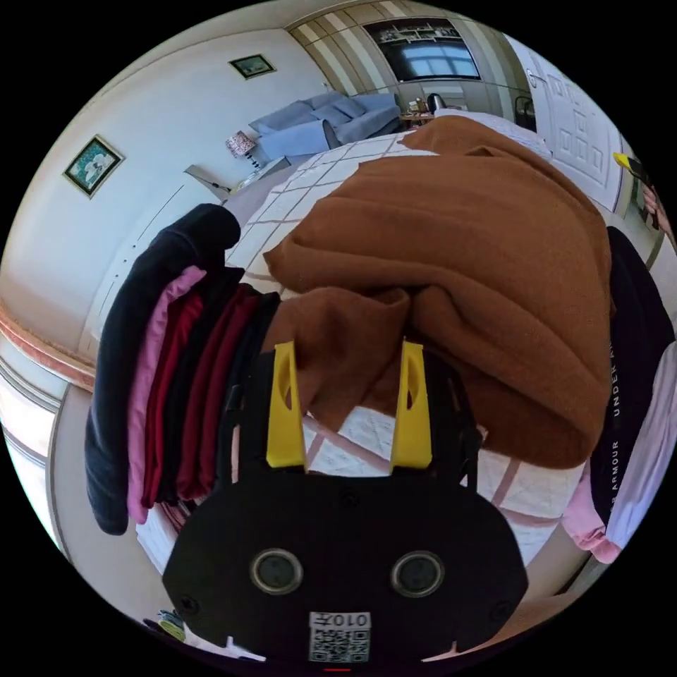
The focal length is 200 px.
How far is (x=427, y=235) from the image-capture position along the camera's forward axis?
26.6 centimetres

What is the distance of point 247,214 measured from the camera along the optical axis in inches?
31.28

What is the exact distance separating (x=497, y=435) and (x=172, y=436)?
361 millimetres

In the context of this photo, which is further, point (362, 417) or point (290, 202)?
point (290, 202)

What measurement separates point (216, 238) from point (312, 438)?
26.8cm

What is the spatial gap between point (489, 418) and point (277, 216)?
77.2cm

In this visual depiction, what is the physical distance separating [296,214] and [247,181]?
1914 millimetres

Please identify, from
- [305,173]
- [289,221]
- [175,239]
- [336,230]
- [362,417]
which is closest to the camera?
[175,239]

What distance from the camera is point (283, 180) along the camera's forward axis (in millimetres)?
801

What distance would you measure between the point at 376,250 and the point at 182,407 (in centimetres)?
35.4

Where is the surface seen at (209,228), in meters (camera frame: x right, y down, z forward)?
(-0.140, -0.125, 0.163)

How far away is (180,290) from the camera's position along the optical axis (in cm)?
15.8

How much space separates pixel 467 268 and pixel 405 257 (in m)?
0.093

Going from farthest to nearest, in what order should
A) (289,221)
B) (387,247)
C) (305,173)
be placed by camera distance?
(305,173)
(289,221)
(387,247)

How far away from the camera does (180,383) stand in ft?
0.582

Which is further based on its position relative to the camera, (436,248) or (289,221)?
(289,221)

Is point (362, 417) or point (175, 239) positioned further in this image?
point (362, 417)

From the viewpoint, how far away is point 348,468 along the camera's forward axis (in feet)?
0.688

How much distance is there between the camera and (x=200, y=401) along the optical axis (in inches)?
7.95

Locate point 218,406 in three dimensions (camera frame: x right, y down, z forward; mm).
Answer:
(-156, 78, 221)

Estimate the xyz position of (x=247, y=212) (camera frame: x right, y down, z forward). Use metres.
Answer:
(-0.467, -0.672, 0.806)

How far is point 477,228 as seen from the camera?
9.21 inches

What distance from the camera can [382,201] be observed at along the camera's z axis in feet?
1.088
